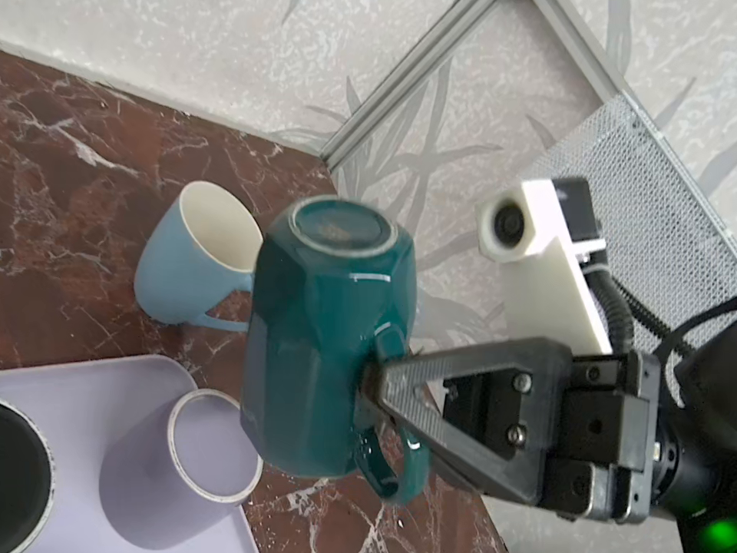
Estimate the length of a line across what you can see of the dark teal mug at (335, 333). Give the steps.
True size: about 12.5 cm
Edge pixels: (335, 197), (335, 476)
Apparent size = 476 - 197 = 279 px
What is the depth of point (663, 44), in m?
0.620
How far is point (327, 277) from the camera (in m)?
0.203
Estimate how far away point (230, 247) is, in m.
0.460
